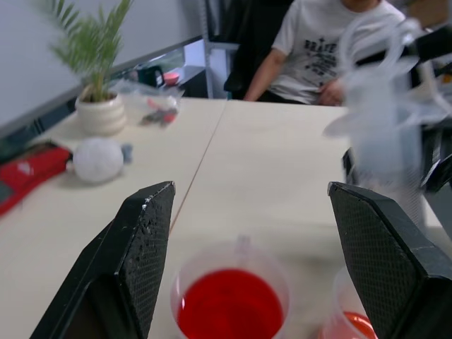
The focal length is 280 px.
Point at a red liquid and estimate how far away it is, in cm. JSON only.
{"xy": [229, 304], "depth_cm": 26.5}
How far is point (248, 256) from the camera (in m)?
0.243
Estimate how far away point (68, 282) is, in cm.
5.8
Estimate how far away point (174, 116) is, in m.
0.670
